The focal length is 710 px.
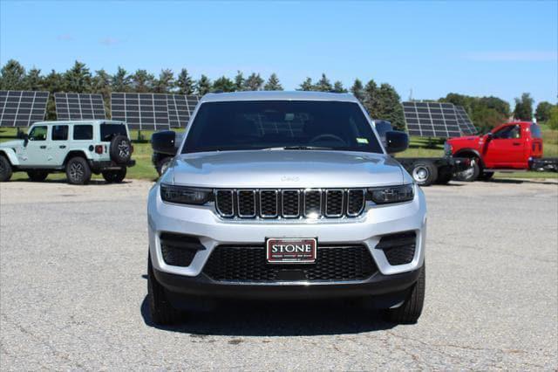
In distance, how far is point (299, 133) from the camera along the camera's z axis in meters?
5.93

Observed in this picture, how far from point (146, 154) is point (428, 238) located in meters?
29.5

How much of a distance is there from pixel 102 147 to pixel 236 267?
1694 cm

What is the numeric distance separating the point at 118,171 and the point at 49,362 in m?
17.9

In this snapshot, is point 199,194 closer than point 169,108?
Yes

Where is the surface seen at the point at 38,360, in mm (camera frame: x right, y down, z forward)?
(-1472, 1066, 4359)

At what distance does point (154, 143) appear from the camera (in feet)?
19.7

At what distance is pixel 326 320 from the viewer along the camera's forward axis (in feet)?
17.7

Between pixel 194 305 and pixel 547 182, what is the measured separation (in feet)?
68.7

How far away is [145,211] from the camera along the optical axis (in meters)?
13.3

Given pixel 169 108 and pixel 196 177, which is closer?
pixel 196 177

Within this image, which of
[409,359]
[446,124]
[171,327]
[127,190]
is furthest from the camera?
[446,124]

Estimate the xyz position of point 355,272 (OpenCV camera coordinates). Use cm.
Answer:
(49, 55, 457)

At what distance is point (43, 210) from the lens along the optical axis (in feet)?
44.9

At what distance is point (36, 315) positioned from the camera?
5469 mm

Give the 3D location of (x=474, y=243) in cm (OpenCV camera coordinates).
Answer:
(266, 77, 965)

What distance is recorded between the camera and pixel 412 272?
4.77 m

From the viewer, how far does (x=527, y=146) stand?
73.1ft

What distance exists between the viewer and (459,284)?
684 cm

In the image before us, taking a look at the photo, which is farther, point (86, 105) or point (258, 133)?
point (86, 105)

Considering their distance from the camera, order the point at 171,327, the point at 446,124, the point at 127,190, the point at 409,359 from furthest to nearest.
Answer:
the point at 446,124
the point at 127,190
the point at 171,327
the point at 409,359

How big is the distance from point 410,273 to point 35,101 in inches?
1971

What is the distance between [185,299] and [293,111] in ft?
6.84
